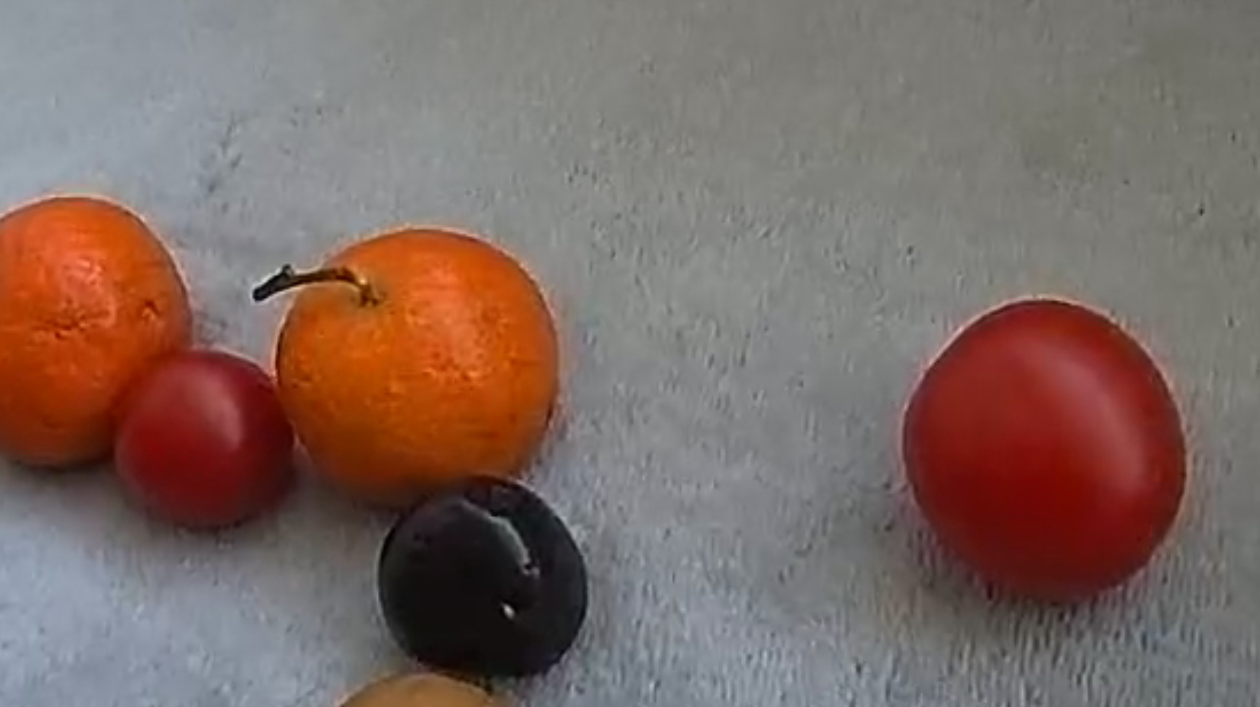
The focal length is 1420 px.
Cropping away the half of the image with the big tomato at (1045, 455), which half would be kept, left or right?
Left.
To centre the big tomato at (1045, 455) in a zoomed-in view, which direction should the image itself be dragged, right or left?
Left.
